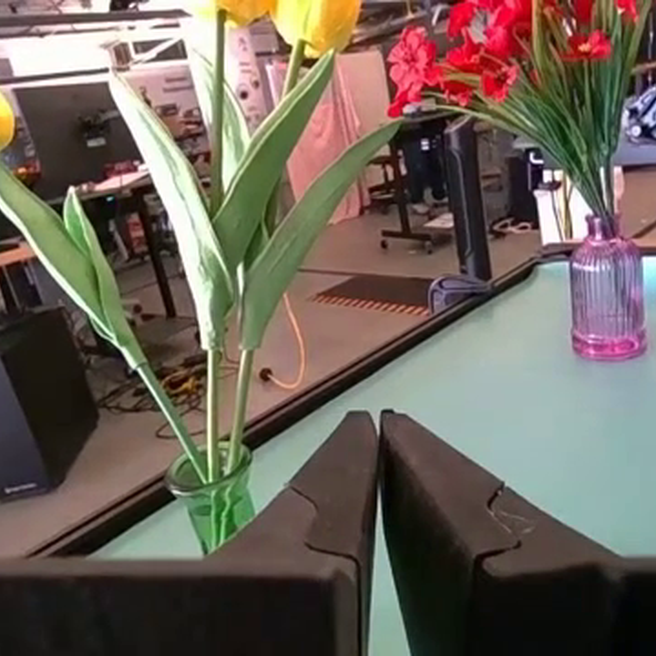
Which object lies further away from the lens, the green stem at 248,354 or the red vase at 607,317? red vase
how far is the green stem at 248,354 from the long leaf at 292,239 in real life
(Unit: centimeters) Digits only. 4.8
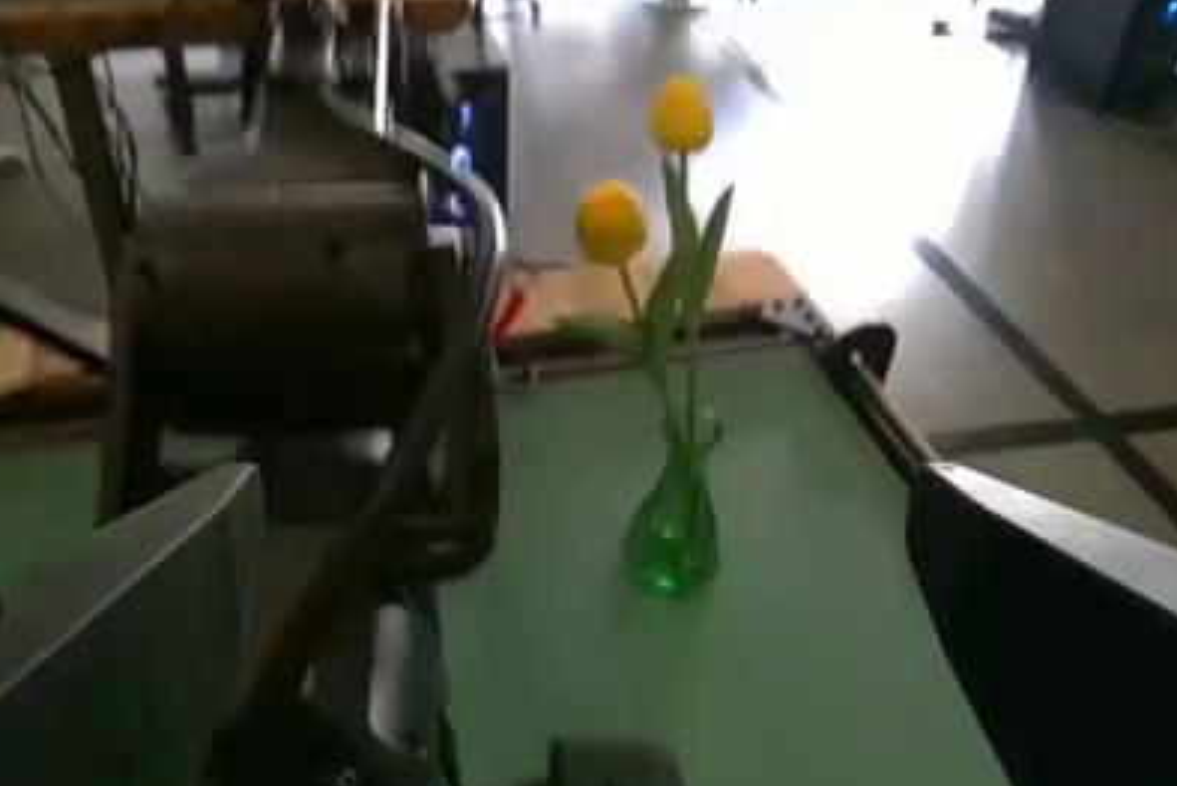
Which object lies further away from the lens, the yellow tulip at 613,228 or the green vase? green vase
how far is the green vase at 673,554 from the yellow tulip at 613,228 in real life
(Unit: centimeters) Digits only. 28.3
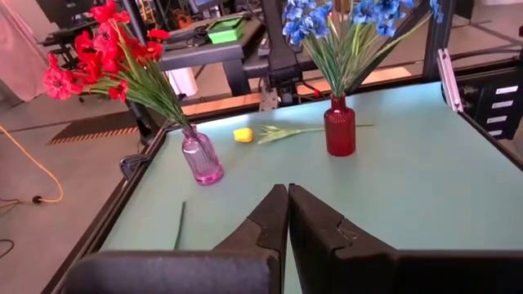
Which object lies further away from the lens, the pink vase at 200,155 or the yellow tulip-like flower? yellow tulip-like flower
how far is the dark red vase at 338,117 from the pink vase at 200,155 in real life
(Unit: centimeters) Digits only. 27.4
